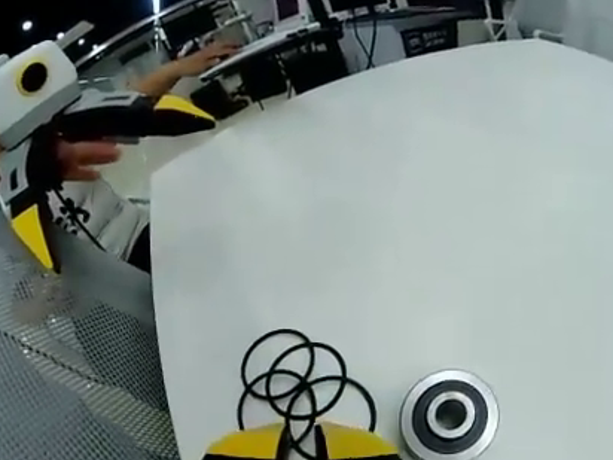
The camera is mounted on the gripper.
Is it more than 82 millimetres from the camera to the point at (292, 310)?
yes

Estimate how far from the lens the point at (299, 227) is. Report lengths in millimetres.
Its depth is about 247 millimetres.

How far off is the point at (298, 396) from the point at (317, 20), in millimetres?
About 719 millimetres apart.

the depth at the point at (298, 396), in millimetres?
Its depth is about 143 millimetres.

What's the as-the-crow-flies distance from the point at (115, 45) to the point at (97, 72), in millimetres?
My estimate is 544 millimetres.

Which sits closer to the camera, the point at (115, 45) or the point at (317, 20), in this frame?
It's the point at (317, 20).

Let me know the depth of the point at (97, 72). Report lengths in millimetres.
3969 millimetres from the camera.

